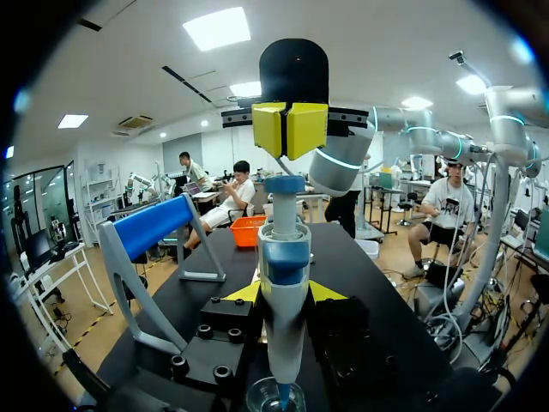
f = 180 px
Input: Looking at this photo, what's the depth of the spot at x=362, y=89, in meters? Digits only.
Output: 2.775
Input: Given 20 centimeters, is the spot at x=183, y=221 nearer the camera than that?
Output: No.
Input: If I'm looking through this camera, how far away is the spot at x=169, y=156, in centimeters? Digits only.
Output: 535.6
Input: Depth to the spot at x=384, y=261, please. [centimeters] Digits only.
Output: 188.6
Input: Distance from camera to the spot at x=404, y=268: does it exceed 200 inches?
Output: No.
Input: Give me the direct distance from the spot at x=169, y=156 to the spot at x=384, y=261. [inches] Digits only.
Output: 269.5
